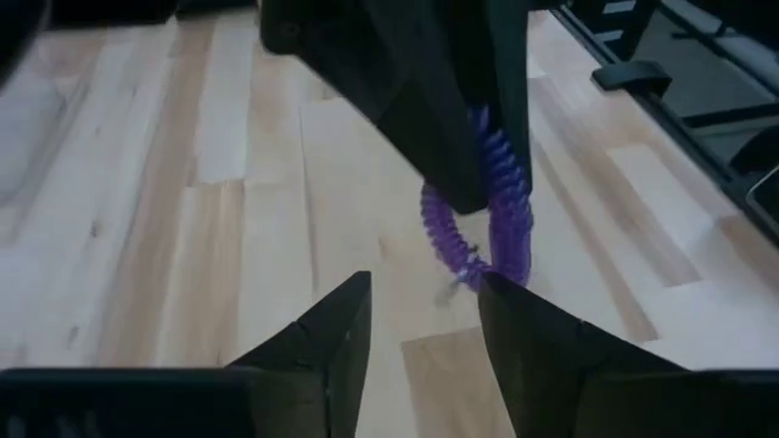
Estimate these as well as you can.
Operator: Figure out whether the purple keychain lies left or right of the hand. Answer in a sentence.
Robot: To center on the purple keychain, the arm must translate right.
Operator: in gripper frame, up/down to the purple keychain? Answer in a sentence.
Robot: Looking through the wrist camera, the vertical separation between the gripper's forward line and the purple keychain is 0.030m up.
